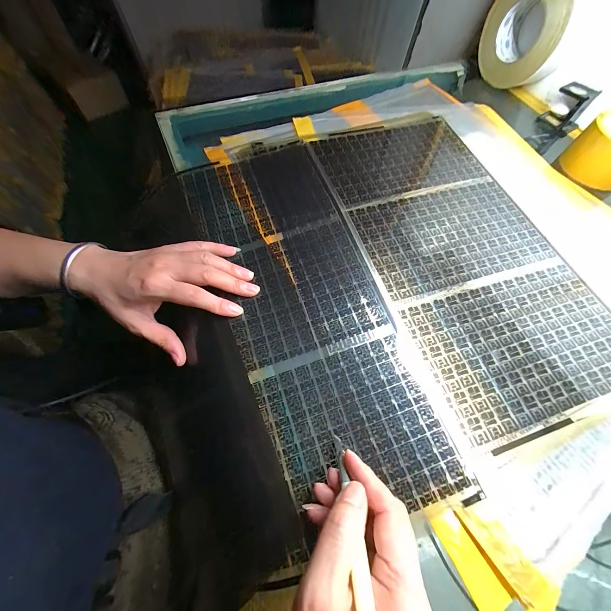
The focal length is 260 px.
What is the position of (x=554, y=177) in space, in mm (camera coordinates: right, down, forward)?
(388, -199, 404)

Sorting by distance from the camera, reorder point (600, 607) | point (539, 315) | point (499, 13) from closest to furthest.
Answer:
point (539, 315) → point (600, 607) → point (499, 13)

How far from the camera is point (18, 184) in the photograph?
106.7cm

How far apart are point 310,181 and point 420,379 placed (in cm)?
26.8

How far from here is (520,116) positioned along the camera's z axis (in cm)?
51.6

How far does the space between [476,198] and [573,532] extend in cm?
34.4

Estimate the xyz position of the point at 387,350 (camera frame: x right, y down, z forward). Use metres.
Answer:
(0.077, 0.042, 0.242)

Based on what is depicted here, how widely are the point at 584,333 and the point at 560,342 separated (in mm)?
32

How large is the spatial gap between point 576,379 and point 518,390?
6.3 cm

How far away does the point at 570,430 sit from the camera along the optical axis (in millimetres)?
223

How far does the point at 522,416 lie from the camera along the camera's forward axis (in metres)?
0.225

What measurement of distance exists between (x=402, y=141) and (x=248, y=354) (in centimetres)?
37.8

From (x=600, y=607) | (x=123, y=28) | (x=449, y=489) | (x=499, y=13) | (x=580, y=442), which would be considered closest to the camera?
(x=449, y=489)

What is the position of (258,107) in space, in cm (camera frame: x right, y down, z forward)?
(-7.7, -33.0, 43.0)

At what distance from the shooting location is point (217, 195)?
333mm

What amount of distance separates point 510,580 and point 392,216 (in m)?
0.331

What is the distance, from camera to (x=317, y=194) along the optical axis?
1.056ft

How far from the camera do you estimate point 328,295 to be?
269mm

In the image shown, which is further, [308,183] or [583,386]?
[308,183]

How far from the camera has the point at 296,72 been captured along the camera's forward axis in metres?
0.872

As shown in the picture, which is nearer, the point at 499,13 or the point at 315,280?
the point at 315,280

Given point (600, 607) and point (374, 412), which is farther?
point (600, 607)

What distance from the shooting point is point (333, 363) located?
9.41 inches
